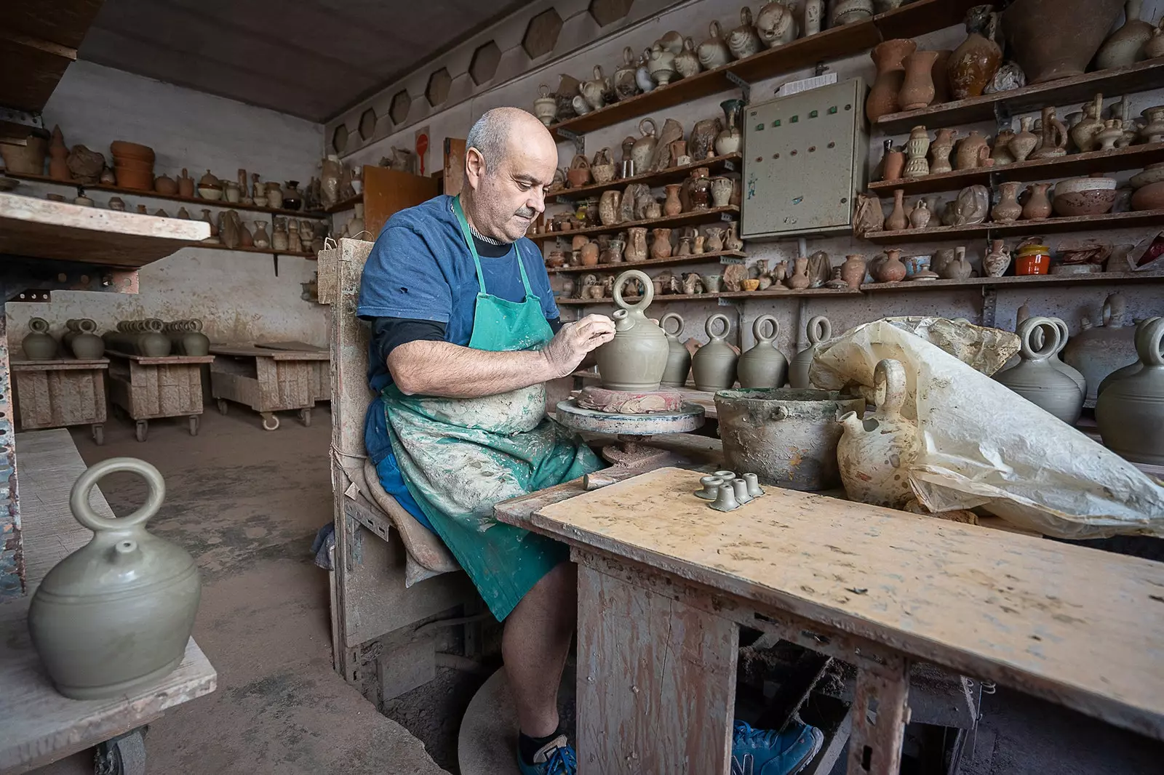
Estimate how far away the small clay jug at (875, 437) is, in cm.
123.7
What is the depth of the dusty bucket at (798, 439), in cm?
135.9
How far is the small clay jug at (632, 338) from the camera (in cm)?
176.3
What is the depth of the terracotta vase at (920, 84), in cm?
310.7
